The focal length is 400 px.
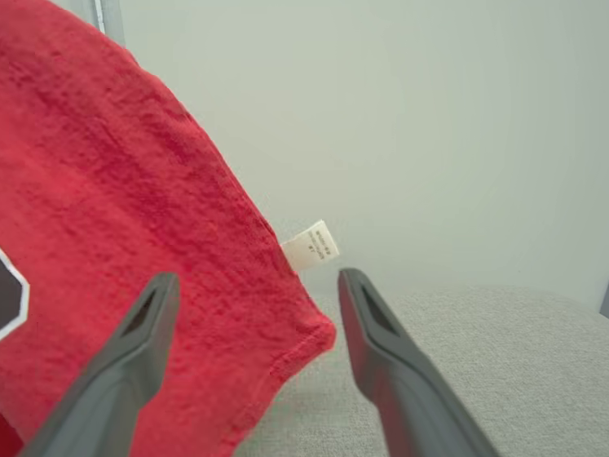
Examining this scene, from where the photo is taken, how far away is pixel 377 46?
2.299 feet

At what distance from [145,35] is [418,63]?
0.46 m

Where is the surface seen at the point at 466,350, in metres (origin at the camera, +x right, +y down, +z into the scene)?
(0.149, 0.114, 0.393)

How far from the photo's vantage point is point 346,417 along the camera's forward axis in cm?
30.0

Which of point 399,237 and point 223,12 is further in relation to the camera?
point 399,237

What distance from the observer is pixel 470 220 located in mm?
815

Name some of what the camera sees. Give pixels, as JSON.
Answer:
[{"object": "garment", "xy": [49, 202]}]

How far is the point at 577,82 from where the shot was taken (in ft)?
2.49

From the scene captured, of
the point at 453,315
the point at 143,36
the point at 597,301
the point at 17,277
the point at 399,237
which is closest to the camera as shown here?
the point at 17,277

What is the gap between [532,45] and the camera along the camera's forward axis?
28.81 inches

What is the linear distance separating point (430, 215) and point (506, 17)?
0.34m

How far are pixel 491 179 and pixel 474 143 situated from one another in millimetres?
79

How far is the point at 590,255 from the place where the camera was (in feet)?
2.84

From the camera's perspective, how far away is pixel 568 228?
84.3 cm

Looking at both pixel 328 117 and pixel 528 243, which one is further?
pixel 528 243

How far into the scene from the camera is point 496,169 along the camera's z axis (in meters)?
0.79

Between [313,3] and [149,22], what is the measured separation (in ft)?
0.88

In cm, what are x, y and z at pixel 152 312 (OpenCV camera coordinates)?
(-3.5, 1.9, 8.8)
